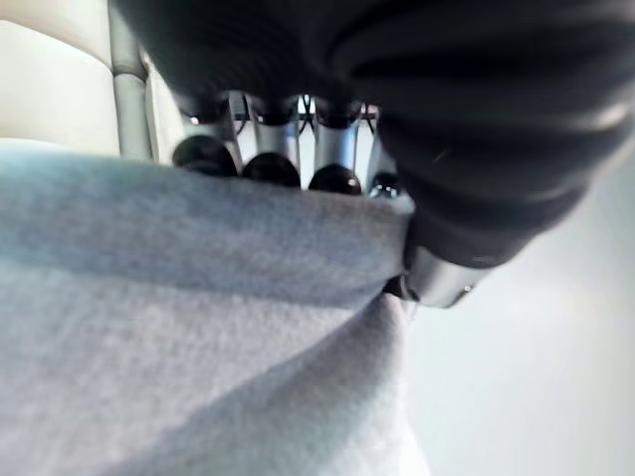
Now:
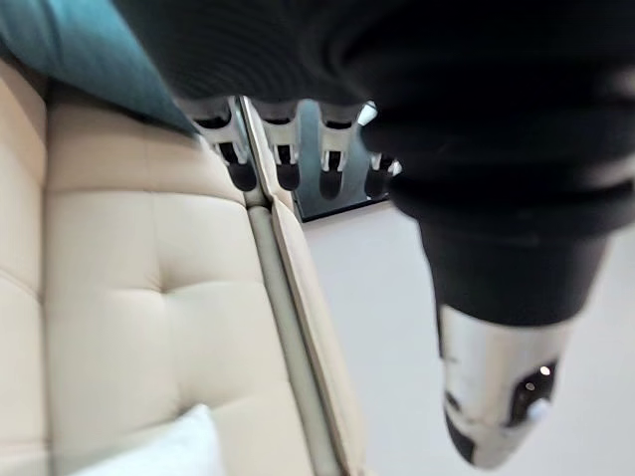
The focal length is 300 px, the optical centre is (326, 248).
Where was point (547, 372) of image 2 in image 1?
on the gripper
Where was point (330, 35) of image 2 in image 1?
on the gripper
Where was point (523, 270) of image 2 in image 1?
on the gripper
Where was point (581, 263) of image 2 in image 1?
on the gripper
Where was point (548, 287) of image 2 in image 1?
on the gripper
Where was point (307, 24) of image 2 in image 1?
on the gripper
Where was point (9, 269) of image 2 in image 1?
out of view
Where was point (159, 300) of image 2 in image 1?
out of view
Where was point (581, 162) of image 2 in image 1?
on the gripper
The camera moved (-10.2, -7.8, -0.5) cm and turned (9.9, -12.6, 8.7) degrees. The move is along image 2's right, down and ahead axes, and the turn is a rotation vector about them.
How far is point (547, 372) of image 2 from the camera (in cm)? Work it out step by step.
In image 1: it moves with the camera, so can't triangulate
Depth by eye ≈ 6.3 cm
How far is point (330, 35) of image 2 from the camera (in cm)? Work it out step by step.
In image 1: it moves with the camera, so can't triangulate
Depth by eye ≈ 5.0 cm
